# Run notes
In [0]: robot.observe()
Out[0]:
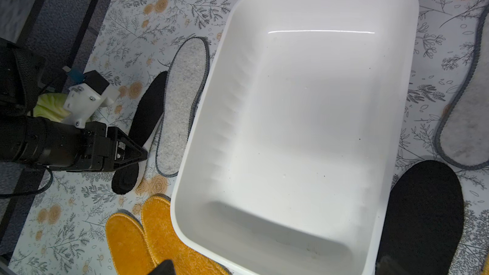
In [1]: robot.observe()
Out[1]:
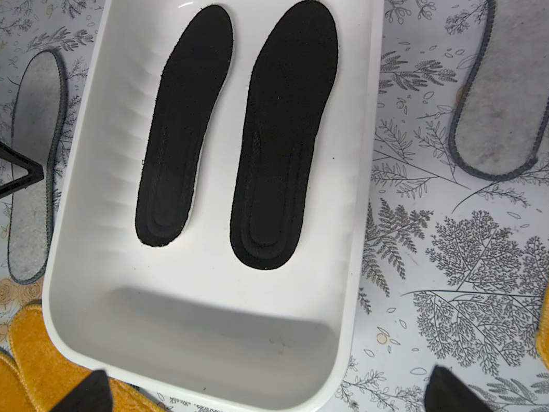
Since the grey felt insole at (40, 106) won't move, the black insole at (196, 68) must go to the left in the image to meet it.
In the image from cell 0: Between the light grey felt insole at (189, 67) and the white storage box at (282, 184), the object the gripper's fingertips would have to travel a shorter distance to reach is the white storage box.
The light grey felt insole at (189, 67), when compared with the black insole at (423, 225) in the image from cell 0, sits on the left.
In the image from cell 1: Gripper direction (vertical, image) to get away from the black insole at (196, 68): down.
